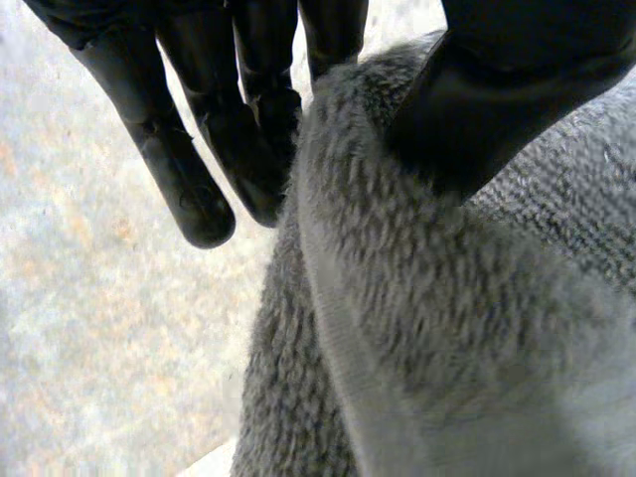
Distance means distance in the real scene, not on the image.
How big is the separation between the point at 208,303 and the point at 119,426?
0.774ft

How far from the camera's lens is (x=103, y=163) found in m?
0.625

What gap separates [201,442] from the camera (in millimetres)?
663

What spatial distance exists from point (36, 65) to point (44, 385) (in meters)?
0.491

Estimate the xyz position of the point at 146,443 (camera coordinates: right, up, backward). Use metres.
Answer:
(-0.283, -0.332, -0.634)

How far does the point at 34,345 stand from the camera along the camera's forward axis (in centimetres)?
58.7

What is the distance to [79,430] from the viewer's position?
0.602m

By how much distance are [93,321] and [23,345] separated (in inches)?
3.88

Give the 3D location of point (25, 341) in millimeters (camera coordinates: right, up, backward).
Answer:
(-443, -150, -583)

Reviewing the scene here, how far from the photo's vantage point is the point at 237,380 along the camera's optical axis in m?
0.687

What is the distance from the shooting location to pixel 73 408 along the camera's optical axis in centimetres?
60.1

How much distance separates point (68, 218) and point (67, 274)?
0.089m

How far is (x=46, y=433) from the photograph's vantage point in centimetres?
58.8

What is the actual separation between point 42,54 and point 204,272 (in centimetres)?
42.1

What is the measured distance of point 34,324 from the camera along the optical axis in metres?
0.588

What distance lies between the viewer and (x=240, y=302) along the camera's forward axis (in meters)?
0.695

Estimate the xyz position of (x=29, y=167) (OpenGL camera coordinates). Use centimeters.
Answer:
(-44.2, 11.4, -59.0)

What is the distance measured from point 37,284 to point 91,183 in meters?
0.175
